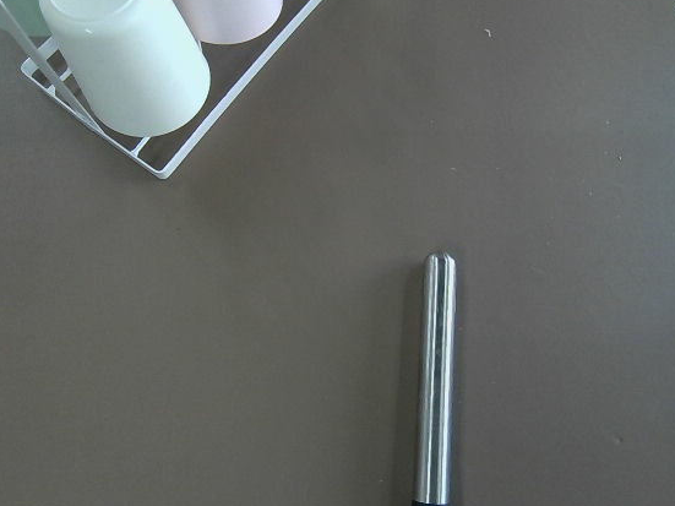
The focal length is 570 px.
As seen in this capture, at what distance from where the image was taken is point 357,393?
0.407 m

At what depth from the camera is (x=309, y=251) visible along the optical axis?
425 mm

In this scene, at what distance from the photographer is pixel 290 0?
0.464 metres

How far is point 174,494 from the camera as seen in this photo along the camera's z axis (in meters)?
0.385

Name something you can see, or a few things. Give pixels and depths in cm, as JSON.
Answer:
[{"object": "cup rack", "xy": [163, 172], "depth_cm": 42.1}, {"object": "steel muddler", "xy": [436, 379], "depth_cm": 39.8}]

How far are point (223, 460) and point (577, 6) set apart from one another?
462mm

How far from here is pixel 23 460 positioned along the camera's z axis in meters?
0.383

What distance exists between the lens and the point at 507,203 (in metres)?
0.444

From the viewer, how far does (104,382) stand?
39.6 cm

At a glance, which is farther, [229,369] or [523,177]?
[523,177]

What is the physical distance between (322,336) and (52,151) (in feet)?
0.795

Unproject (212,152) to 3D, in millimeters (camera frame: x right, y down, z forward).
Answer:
(-95, -76, 435)

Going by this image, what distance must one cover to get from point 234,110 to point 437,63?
6.63 inches

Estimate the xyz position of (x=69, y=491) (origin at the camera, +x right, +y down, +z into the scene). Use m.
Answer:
(-0.179, 0.159, 0.380)

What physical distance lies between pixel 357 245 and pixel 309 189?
0.056 meters

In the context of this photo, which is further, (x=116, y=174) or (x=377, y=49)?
(x=377, y=49)

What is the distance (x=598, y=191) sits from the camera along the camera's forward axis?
0.452 m
